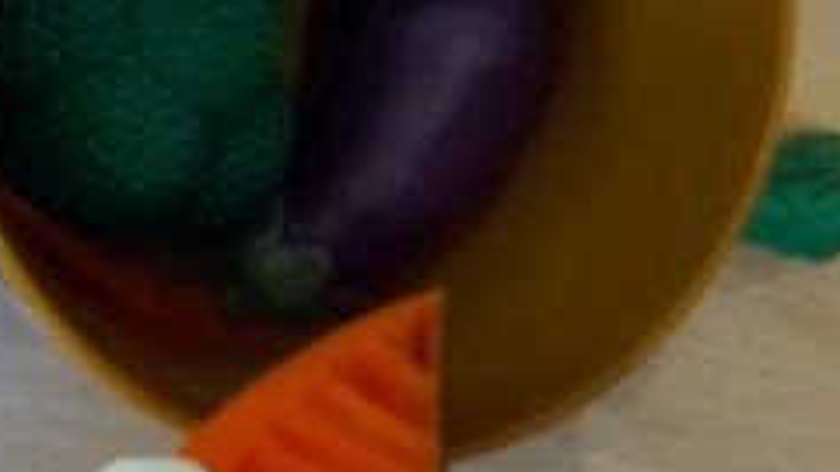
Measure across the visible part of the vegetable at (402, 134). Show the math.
Physical size: about 3.9 cm
Edge pixels: (319, 107), (508, 169)
Apparent size = sqrt((508 - 319)^2 + (169 - 107)^2) = 199 px
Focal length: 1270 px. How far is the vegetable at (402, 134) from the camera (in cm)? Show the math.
Distance = focal length * physical size / apparent size = 1270 * 3.9 / 199 = 24.9 cm
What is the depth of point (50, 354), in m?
0.27
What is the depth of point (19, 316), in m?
0.26
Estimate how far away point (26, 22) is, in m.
0.20
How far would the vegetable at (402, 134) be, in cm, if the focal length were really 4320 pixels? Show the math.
Distance = focal length * physical size / apparent size = 4320 * 3.9 / 199 = 84.7 cm
